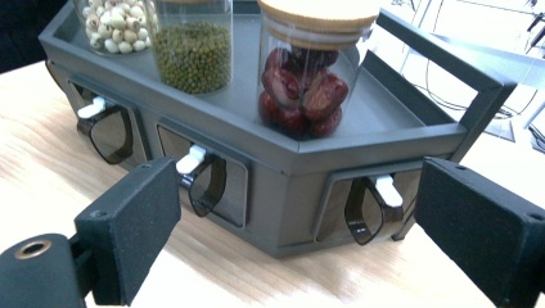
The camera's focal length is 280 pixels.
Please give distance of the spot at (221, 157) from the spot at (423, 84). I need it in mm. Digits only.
2206

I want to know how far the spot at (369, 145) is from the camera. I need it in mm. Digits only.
166

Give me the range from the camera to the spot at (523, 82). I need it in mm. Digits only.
1527

